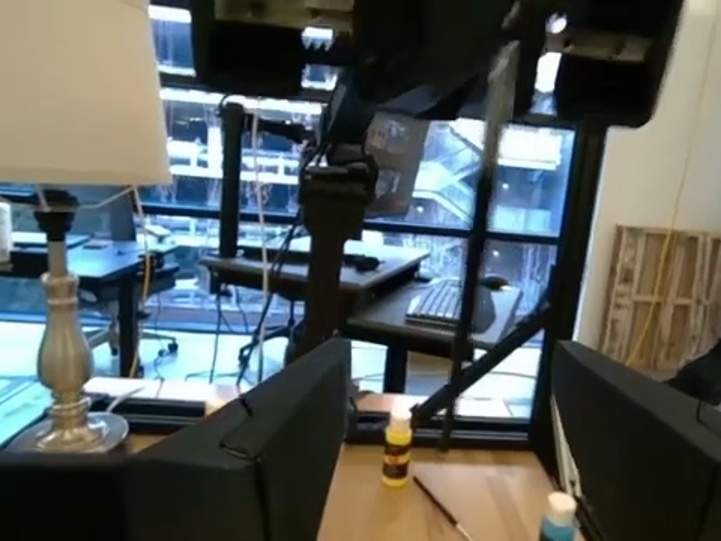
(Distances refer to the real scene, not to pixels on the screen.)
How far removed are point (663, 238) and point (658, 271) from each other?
236 mm

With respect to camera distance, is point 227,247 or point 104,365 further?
point 104,365

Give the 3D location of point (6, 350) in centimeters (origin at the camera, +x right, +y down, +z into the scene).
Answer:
(-206.9, 47.4, 303.3)

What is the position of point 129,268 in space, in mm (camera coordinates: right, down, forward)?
(-976, -9, 2165)

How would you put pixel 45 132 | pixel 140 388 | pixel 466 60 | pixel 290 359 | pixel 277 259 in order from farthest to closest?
1. pixel 277 259
2. pixel 140 388
3. pixel 290 359
4. pixel 45 132
5. pixel 466 60

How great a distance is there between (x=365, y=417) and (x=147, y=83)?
54.4 cm

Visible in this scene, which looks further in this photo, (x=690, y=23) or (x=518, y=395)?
(x=690, y=23)

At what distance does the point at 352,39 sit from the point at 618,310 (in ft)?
11.986

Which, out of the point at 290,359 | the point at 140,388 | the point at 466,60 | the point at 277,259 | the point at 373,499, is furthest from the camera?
the point at 277,259

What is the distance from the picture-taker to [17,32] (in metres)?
0.472

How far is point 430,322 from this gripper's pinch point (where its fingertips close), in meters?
1.008

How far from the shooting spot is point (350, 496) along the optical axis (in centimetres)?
61.1

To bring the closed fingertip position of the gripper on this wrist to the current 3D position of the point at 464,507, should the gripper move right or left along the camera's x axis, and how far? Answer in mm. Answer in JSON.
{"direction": "right", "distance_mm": 111}

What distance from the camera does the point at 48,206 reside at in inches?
22.38

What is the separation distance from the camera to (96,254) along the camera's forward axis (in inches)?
88.30

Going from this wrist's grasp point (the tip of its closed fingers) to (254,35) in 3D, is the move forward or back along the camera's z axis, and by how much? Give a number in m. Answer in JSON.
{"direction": "forward", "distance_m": 0.080}

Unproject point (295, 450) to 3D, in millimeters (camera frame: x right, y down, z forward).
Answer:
(-9, 26, 71)

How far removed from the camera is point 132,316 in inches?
88.64

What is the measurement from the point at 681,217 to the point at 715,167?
1.237 ft

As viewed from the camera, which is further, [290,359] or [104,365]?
[104,365]

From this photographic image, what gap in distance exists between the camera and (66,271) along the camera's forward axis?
24.27 inches

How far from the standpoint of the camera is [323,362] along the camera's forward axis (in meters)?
0.090

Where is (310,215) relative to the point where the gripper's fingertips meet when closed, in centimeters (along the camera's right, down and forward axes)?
(-7.7, -8.3, 45.9)

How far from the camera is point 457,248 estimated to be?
3.435m

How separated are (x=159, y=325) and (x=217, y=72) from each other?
3608 mm

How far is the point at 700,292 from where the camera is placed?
321.4 cm

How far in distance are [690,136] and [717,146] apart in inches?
7.86
